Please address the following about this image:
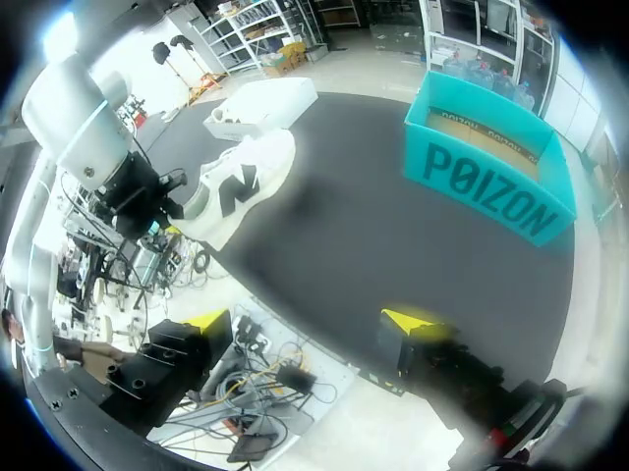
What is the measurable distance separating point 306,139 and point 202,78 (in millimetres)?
4959

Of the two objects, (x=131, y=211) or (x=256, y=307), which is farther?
(x=256, y=307)

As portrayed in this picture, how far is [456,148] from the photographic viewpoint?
26.1 cm

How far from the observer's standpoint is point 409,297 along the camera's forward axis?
1.104ft

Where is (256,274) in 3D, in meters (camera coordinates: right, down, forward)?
(-0.117, 0.083, 0.459)

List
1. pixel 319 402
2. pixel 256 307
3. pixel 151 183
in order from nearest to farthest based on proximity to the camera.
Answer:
pixel 151 183, pixel 319 402, pixel 256 307

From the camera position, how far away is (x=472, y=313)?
278mm

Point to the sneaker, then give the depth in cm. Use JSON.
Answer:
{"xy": [241, 187], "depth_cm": 33.9}

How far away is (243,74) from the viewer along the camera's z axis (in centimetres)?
328.8

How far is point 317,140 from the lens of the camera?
0.55 meters

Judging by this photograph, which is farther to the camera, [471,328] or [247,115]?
[247,115]

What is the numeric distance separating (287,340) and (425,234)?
2.973 ft

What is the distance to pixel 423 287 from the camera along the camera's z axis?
334mm

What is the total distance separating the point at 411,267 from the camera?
0.35m

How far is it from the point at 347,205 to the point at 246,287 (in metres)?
0.29

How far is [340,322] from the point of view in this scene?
363mm

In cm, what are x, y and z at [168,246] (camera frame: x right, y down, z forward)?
(-133.5, 8.5, 167.6)

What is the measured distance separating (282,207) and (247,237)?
11.7 cm
